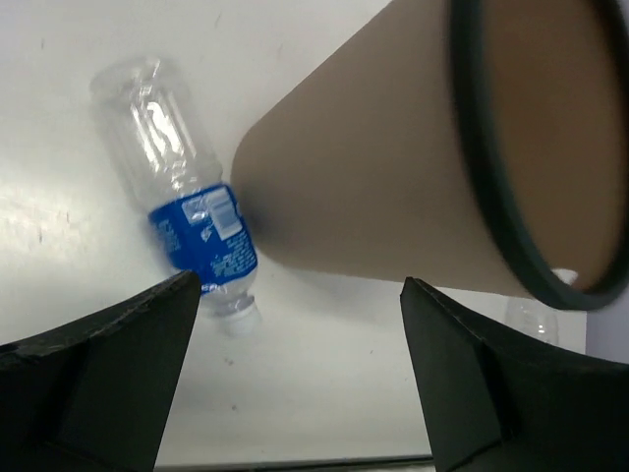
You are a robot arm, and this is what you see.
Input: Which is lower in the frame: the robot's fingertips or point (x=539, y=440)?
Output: point (x=539, y=440)
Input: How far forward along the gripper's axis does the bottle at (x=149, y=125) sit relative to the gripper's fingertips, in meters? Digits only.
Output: 0.183
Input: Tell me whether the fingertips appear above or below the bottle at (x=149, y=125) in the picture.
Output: below
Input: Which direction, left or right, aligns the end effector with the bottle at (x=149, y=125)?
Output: left
